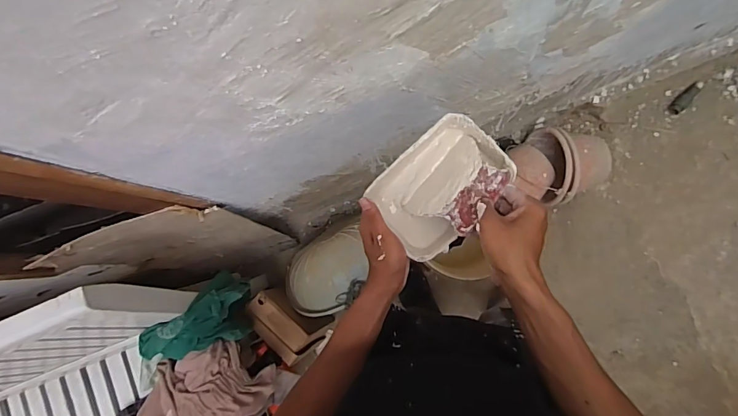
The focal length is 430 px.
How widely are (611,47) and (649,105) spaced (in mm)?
674

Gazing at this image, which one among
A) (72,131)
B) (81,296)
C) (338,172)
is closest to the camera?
(72,131)

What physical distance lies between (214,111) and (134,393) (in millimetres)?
1030

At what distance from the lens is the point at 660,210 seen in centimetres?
149.4

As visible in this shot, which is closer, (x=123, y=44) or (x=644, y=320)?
(x=123, y=44)

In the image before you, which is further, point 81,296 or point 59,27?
point 81,296

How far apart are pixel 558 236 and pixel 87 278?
1.522 metres

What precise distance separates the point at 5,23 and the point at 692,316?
6.139 ft

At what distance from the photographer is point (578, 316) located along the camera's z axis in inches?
59.59

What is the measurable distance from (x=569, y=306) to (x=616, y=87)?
75.7 cm

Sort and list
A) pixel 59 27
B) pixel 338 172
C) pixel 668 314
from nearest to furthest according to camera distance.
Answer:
pixel 59 27
pixel 338 172
pixel 668 314

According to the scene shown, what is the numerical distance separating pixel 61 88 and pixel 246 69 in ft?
0.611

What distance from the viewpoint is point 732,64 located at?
4.880ft

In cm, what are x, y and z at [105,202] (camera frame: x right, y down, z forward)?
(-51.1, -1.0, 83.1)

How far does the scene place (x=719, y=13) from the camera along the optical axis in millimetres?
1079

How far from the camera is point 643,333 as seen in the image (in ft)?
4.855

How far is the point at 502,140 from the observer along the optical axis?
4.920 ft

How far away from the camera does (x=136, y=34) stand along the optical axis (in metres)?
0.390

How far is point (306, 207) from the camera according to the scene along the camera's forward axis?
5.102ft

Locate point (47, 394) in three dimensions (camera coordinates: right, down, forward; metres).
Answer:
(-0.929, 0.538, 1.239)

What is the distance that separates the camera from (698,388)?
4.783ft

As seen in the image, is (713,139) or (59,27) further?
(713,139)

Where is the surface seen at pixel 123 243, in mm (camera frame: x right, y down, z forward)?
(-591, 85, 1031)
